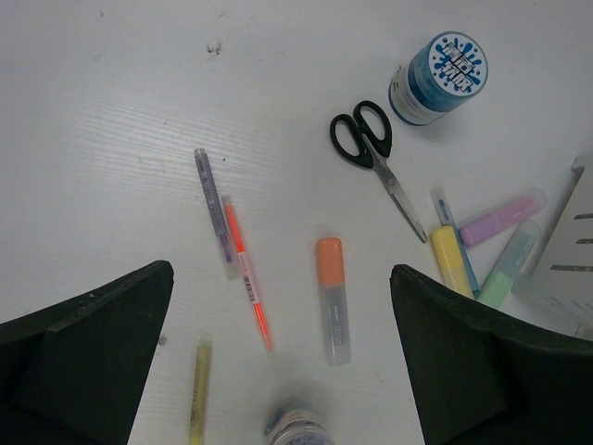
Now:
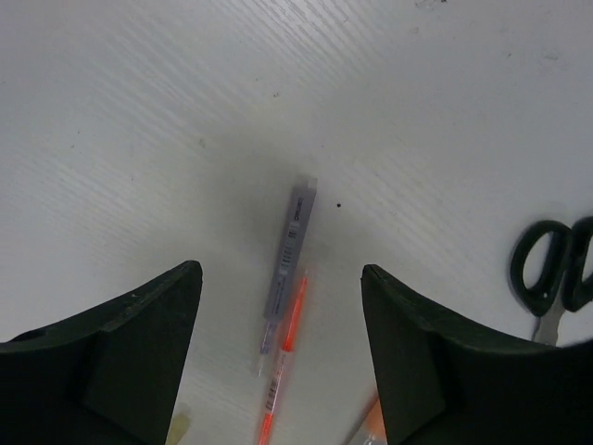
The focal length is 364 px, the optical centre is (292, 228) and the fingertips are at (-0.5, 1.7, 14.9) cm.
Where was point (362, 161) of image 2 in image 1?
[223, 132]
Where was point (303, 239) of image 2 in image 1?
[213, 181]
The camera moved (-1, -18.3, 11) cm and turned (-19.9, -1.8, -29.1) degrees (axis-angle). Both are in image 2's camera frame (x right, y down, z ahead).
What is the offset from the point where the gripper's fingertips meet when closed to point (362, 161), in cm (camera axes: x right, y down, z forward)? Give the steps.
Same point in image 1: (223, 132)
Lens distortion: small
Without the rotation = (223, 132) rotated by (19.9, 1.8, 29.1) degrees = (324, -42)
Shift in y = -42 - 161 = -203 px
Pixels from centre = -42 - 228 = -270 px
Depth = (focal length * move down - pixels from centre * move ahead) / shift = (364 * (-18.3) - (-270) * 11) / (-203) = (-6661.2 - (-2970)) / (-203) = -3691.2 / (-203) = 18.2 cm
Right of the camera = (x - centre x) * depth / focal length = (362 - 292) * 18.2 / 364 = 3.5 cm
Down from the camera = (y - centre y) * depth / focal length = (161 - 228) * 18.2 / 364 = -3.3 cm
From the fingertips = (right, down, depth) - fingertips = (3.5, -3.3, 18.2) - (-0.5, 1.7, 14.9) = (4.0, -5.0, 3.3) cm
Between the fingers? no
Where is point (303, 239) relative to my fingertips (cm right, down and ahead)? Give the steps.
Same point in image 1: (213, 181)
Lens distortion: small
Without the rotation = (213, 181) rotated by (19.9, 1.8, 29.1) degrees = (286, 11)
Shift in y = 11 - 239 = -228 px
Pixels from centre = 11 - 228 = -217 px
Depth = (focal length * move down - pixels from centre * move ahead) / shift = (364 * (-18.3) - (-217) * 11) / (-228) = (-6661.2 - (-2387)) / (-228) = -4274.2 / (-228) = 18.7 cm
Right of the camera = (x - centre x) * depth / focal length = (303 - 292) * 18.7 / 364 = 0.6 cm
Down from the camera = (y - centre y) * depth / focal length = (239 - 228) * 18.7 / 364 = 0.6 cm
From the fingertips = (right, down, depth) - fingertips = (0.6, 0.6, 18.7) - (-0.5, 1.7, 14.9) = (1.1, -1.1, 3.8) cm
Between the fingers? no
